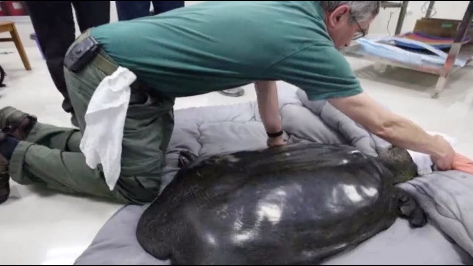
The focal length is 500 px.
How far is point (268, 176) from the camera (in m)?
1.686
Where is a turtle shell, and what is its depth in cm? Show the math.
Pixel: (269, 206)
Opposite edges: (138, 225), (392, 187)
Size in pixels = sqrt((392 - 138)^2 + (225 - 187)^2) = 257 px
True size ≈ 83.5 cm
Depth = focal length * true size / size in pixels = 500 * 83.5 / 257 = 162.5 cm
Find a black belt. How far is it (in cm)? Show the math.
Pixel: (99, 61)
Opposite edges: (72, 47), (162, 97)
Size in pixels = sqrt((162 - 72)^2 + (97 - 47)^2) = 103 px
True size ≈ 34.9 cm
Depth = focal length * true size / size in pixels = 500 * 34.9 / 103 = 169.4 cm
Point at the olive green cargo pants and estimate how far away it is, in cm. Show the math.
Pixel: (68, 160)
Opposite edges: (10, 162), (170, 133)
Size in pixels = sqrt((170 - 10)^2 + (162 - 133)^2) = 163 px
True size ≈ 60.5 cm
Depth = focal length * true size / size in pixels = 500 * 60.5 / 163 = 185.6 cm
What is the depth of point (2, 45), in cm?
187.5
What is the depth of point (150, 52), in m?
1.631
